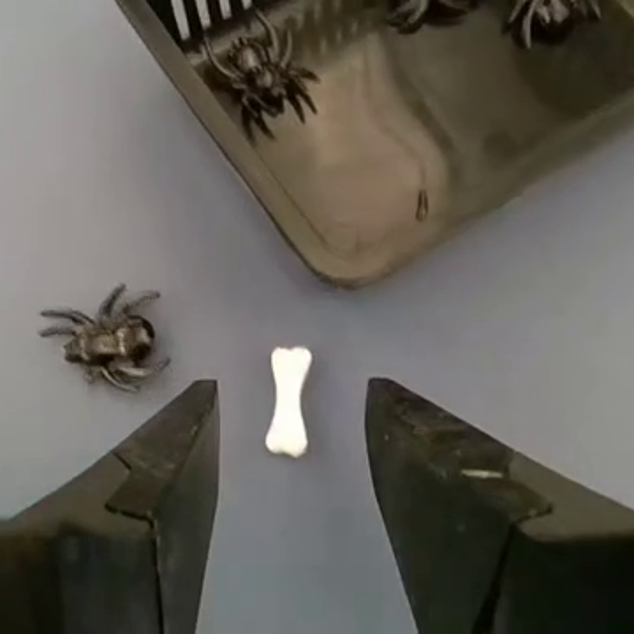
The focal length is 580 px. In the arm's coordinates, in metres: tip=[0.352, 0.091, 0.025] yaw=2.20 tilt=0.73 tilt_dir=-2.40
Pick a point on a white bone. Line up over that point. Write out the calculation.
White bone: at (286, 439)
Spot straight below the gripper: (294, 436)
Offset right in the image ≈ -0.001 m
Offset up in the image ≈ 0.000 m
Image right, in the arm's axes = (cos(yaw), sin(yaw)) = (cos(2.20), sin(2.20)) = (-0.589, 0.808)
Image up, in the arm's axes = (-sin(yaw), cos(yaw)) = (-0.808, -0.589)
Move = offset right × image right + offset up × image up = -0.001 × (-0.589, 0.808) + 0.000 × (-0.808, -0.589) = (0.001, -0.001) m
Target = tip + move = (0.352, 0.091) + (0.001, -0.001) = (0.353, 0.090) m
Distance to move = √(0.001² + (-0.001)²) = 0.001 m
Lined up to begin with (within 0.02 m)? 0.001 < 0.02, so yes
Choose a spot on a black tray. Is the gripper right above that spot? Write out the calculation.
Black tray: at (458, 113)
Spot straight below the gripper: (294, 436)
Offset right in the image ≈ 0.048 m
Offset up in the image ≈ 0.089 m
Image right, in the arm's axes = (cos(yaw), sin(yaw)) = (cos(2.20), sin(2.20)) = (-0.589, 0.808)
Image up, in the arm's axes = (-sin(yaw), cos(yaw)) = (-0.808, -0.589)
Move = offset right × image right + offset up × image up = 0.048 × (-0.589, 0.808) + 0.089 × (-0.808, -0.589) = (-0.100, -0.014) m
Target = tip + move = (0.352, 0.091) + (-0.100, -0.014) = (0.252, 0.077) m
Distance to move = √((-0.100)² + (-0.014)²) = 0.101 m
Lined up (within 0.02 m)? 0.101 ≥ 0.02, so no
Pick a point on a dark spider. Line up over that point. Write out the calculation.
Dark spider: at (110, 346)
Spot straight below the gripper: (294, 436)
Offset right in the image ≈ -0.045 m
Offset up in the image ≈ 0.023 m
Image right, in the arm's axes = (cos(yaw), sin(yaw)) = (cos(2.20), sin(2.20)) = (-0.589, 0.808)
Image up, in the arm's axes = (-sin(yaw), cos(yaw)) = (-0.808, -0.589)
Move = offset right × image right + offset up × image up = -0.045 × (-0.589, 0.808) + 0.023 × (-0.808, -0.589) = (0.008, -0.050) m
Target = tip + move = (0.352, 0.091) + (0.008, -0.050) = (0.360, 0.041) m
Distance to move = √(0.008² + (-0.050)²) = 0.051 m
Lined up to begin with (within 0.02 m)? 0.051 ≥ 0.02, so no
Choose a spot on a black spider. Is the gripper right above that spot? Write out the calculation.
Black spider: at (536, 29)
Spot straight below the gripper: (294, 436)
Offset right in the image ≈ 0.075 m
Offset up in the image ≈ 0.116 m
Image right, in the arm's axes = (cos(yaw), sin(yaw)) = (cos(2.20), sin(2.20)) = (-0.589, 0.808)
Image up, in the arm's axes = (-sin(yaw), cos(yaw)) = (-0.808, -0.589)
Move = offset right × image right + offset up × image up = 0.075 × (-0.589, 0.808) + 0.116 × (-0.808, -0.589) = (-0.138, -0.008) m
Target = tip + move = (0.352, 0.091) + (-0.138, -0.008) = (0.214, 0.083) m
Distance to move = √((-0.138)² + (-0.008)²) = 0.138 m
Lined up (within 0.02 m)? 0.138 ≥ 0.02, so no
